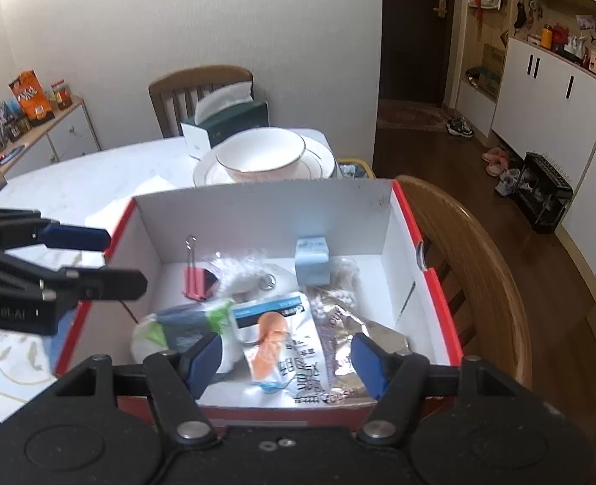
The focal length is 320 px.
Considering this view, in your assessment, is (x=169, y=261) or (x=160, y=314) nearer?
(x=160, y=314)

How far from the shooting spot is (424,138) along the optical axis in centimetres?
224.5

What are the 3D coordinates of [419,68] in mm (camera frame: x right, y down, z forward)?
(1127, -1626, 2460)

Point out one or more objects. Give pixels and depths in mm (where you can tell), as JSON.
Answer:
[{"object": "light blue carton", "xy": [313, 261], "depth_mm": 273}, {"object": "white bowl", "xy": [261, 153], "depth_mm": 430}, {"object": "silver foil pack", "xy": [375, 336]}, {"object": "pink binder clip", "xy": [195, 280], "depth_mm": 309}, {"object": "green tissue box", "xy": [231, 121], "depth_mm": 526}]

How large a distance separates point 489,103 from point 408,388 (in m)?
2.702

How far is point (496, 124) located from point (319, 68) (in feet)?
5.529

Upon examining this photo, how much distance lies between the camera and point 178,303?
1.096 feet

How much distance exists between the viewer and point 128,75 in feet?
3.459

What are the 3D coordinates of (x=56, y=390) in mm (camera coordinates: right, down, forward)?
(-62, 37, 57)

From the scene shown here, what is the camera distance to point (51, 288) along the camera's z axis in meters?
0.113

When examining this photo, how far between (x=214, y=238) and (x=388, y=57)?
9.102ft

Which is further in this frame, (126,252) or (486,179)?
(486,179)

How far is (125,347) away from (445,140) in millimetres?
2565

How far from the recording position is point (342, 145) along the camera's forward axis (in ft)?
4.545

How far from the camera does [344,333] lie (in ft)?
0.822

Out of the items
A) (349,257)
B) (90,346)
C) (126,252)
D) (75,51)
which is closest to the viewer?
(90,346)

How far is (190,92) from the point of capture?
3.778ft

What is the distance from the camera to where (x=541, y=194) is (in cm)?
151.3
